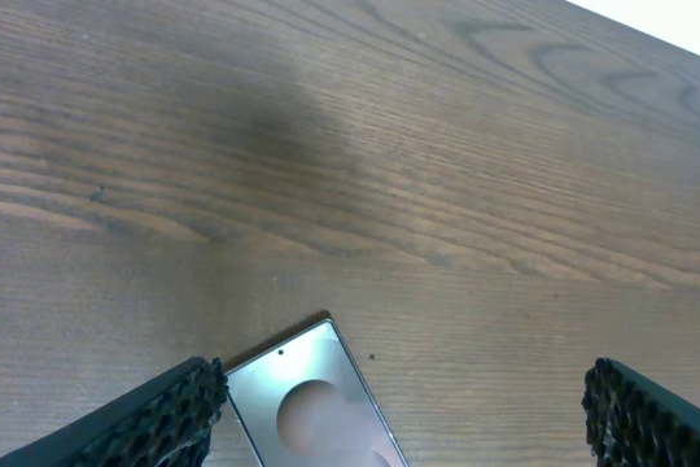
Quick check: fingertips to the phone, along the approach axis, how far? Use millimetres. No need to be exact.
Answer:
Roughly 115 mm.
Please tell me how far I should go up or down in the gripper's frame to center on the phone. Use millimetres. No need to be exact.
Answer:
That's 150 mm down, gripper frame.
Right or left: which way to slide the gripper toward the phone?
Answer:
Left, that's it.
